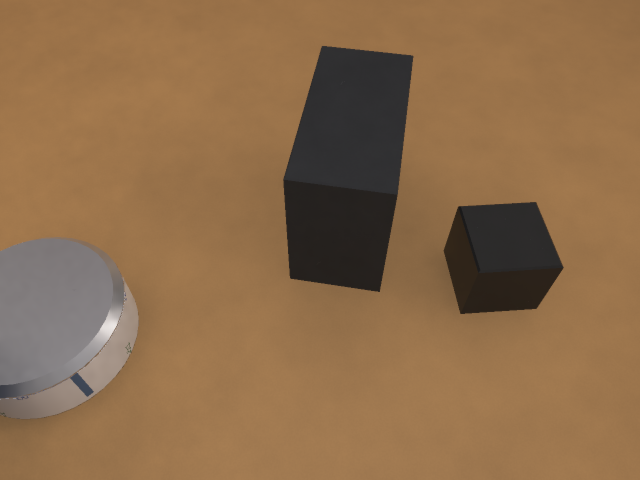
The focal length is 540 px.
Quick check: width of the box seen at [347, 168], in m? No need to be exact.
0.05 m
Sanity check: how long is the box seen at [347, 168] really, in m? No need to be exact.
0.13 m
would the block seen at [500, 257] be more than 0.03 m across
yes
